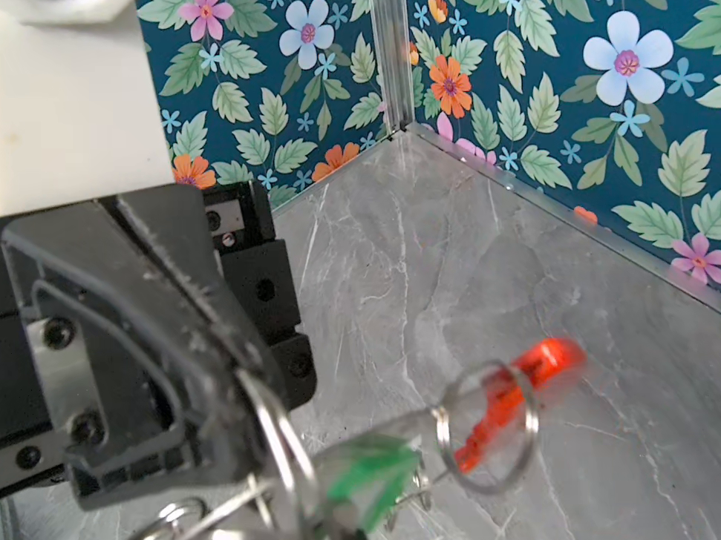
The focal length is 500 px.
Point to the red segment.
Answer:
(523, 391)

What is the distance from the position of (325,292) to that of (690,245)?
1.304ft

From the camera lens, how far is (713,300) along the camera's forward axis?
0.551 meters

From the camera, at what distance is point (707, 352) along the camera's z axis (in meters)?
0.509

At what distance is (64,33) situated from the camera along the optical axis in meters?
0.115

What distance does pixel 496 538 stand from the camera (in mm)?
431

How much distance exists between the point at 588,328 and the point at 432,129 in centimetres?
40.7

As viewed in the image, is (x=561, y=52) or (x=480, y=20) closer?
(x=561, y=52)

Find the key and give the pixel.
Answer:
(373,476)

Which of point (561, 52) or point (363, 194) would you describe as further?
point (363, 194)

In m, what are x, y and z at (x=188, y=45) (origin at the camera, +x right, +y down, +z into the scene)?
(-0.219, -0.268, 0.617)

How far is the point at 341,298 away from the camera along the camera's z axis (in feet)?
2.035

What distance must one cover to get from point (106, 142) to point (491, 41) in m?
0.614

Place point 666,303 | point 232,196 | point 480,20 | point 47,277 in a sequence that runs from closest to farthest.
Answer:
point 47,277, point 232,196, point 666,303, point 480,20

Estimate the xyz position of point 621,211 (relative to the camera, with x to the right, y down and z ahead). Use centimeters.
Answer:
(30.0, -6.5, 61.8)

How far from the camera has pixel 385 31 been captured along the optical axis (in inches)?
30.18

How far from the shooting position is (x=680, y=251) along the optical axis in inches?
22.86

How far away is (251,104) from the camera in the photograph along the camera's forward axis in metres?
0.711

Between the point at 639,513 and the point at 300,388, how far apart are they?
1.269ft
